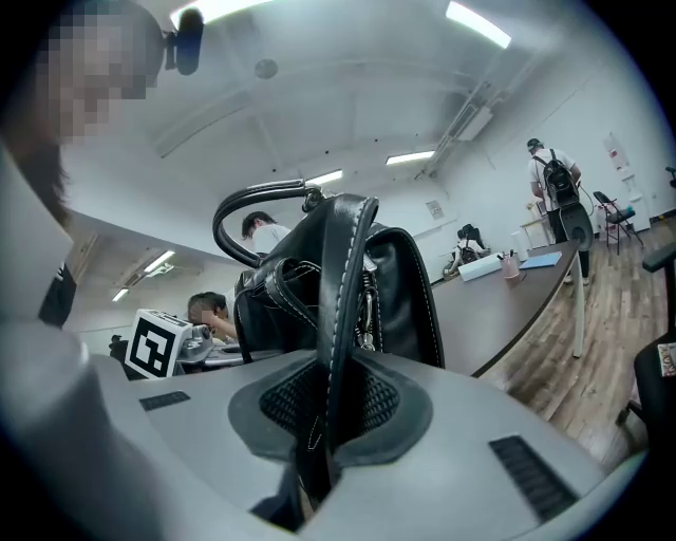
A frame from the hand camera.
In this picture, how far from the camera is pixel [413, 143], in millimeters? 3080 millimeters
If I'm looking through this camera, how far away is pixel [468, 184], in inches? 130.9 inches
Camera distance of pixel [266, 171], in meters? 2.687 meters
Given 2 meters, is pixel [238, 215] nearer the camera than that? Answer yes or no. No
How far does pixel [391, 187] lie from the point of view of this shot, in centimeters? 426.9 centimeters
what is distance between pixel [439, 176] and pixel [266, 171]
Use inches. 193.8 inches
